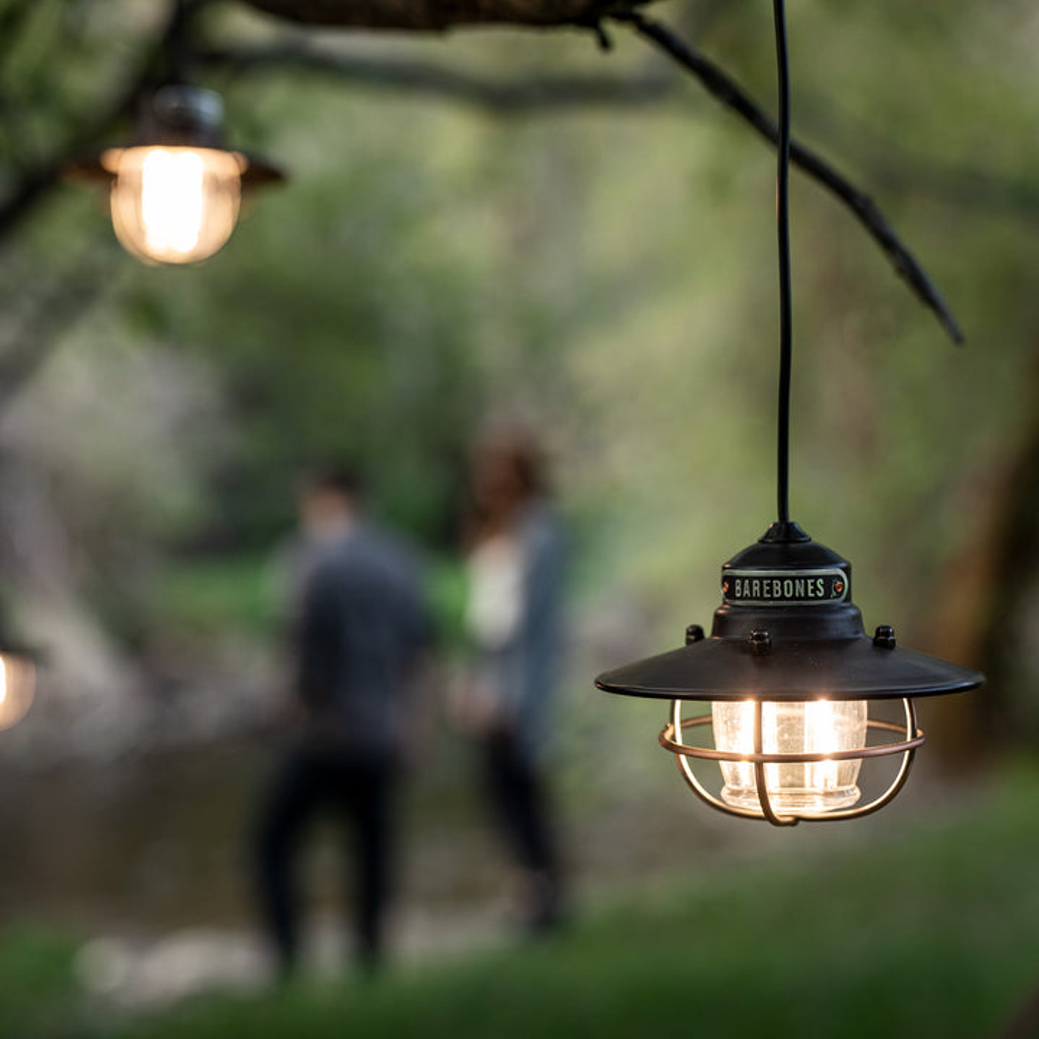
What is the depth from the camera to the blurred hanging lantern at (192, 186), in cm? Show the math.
Edges: (223, 110), (112, 225)
Physical size parallel to the image plane ≈ 25.8 cm
Apparent size = √((223 − 112)² + (225 − 110)²) = 160 px
Focal length ≈ 1500 px
Distance = focal length × physical size ÷ apparent size = 1500 × 25.8 ÷ 160 = 241.9 cm
